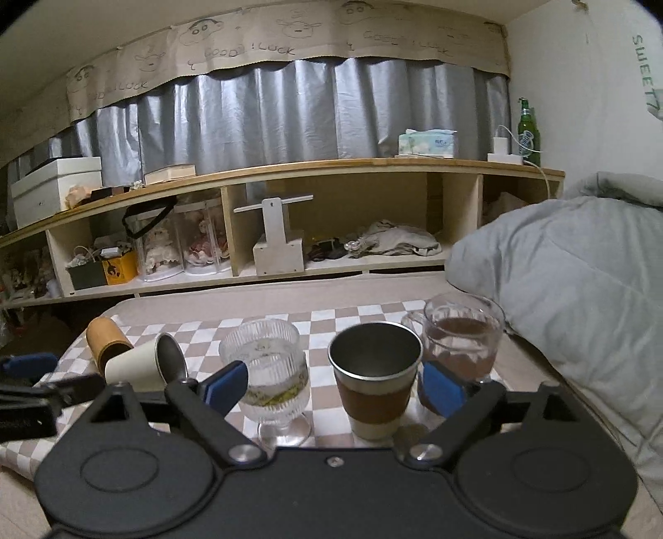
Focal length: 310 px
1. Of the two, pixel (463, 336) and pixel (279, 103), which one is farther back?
Pixel (279, 103).
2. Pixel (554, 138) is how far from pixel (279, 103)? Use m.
0.947 metres.
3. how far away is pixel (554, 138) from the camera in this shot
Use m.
0.762 metres.
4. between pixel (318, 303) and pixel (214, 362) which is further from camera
Pixel (318, 303).
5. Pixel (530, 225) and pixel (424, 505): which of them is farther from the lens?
Pixel (530, 225).
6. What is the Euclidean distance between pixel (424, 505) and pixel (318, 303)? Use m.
0.608 metres.
